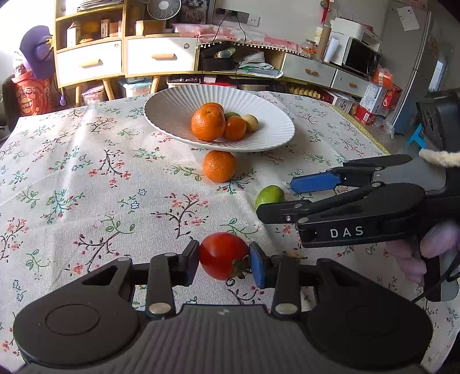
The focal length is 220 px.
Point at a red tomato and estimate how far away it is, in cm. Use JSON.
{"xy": [223, 255], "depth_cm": 13.1}
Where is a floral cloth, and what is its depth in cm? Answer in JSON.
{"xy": [86, 178], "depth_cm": 20.5}
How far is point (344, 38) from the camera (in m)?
1.008
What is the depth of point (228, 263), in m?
0.131
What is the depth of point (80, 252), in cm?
15.1
